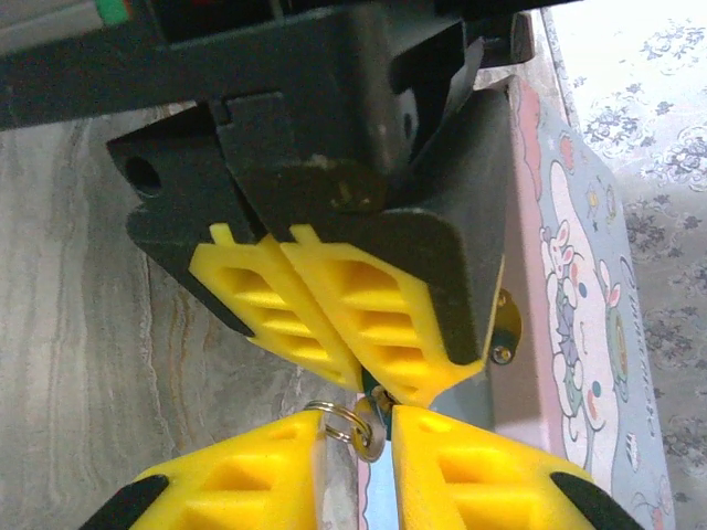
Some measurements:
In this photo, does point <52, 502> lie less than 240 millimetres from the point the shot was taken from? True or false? True
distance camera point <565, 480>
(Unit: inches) 2.4 inches or so.
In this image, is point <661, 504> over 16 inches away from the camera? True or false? False
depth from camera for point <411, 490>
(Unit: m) It's roughly 0.065 metres from the lens.
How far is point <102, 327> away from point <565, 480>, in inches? About 4.2 inches apart.
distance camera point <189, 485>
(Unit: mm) It's about 62 millimetres away.
